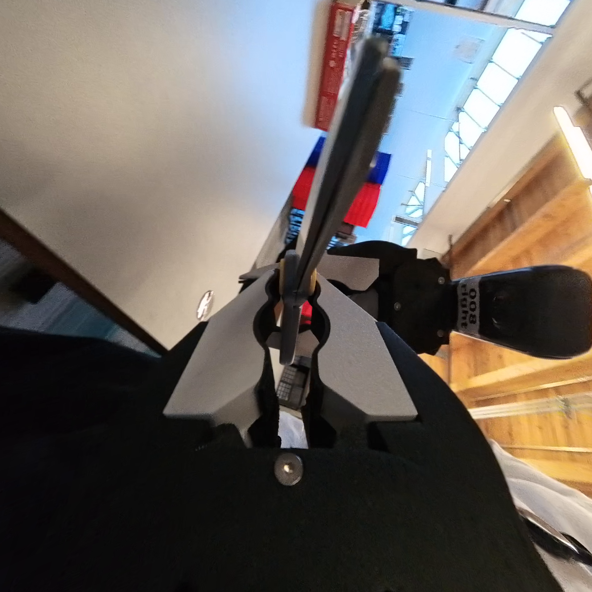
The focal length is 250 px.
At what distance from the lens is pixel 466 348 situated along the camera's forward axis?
4.126 meters

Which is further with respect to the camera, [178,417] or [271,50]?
[271,50]

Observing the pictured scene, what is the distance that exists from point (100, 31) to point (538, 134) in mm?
5092

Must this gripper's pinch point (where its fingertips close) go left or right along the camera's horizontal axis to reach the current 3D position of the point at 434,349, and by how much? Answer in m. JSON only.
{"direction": "right", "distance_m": 0.107}

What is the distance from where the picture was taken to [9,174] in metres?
0.090

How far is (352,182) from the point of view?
5.3 centimetres

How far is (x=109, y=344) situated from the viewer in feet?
0.706

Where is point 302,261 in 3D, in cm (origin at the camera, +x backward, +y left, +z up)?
(-8.7, -0.2, 1.2)

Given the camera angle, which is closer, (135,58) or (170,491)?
(170,491)

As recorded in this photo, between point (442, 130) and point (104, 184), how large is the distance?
4824 millimetres

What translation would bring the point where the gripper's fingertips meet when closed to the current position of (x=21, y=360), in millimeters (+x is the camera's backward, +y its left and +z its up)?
(-7, 176, -56)

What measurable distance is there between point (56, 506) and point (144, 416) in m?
0.112

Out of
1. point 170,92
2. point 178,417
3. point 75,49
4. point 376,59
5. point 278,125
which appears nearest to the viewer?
point 376,59

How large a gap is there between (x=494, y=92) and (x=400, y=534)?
4.893 meters

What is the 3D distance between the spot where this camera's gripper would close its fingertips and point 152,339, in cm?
14.1

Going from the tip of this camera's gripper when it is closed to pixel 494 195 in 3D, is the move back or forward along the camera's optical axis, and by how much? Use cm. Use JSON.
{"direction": "forward", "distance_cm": 398.0}

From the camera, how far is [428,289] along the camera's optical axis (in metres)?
0.189

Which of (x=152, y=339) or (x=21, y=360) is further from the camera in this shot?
(x=152, y=339)

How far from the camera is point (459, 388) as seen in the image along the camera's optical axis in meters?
3.520

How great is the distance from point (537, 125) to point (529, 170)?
0.667 meters

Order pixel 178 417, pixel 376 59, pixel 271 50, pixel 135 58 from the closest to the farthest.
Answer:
pixel 376 59
pixel 178 417
pixel 135 58
pixel 271 50

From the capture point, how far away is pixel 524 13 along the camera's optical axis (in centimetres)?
270.1

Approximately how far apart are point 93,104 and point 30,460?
173 mm

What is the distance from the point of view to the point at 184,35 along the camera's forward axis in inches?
5.67

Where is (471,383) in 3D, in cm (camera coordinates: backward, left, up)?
(-332.9, -234.9, -116.7)

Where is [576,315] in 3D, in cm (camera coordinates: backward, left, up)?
(-10.8, -12.2, -0.9)

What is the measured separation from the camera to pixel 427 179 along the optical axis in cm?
432.0
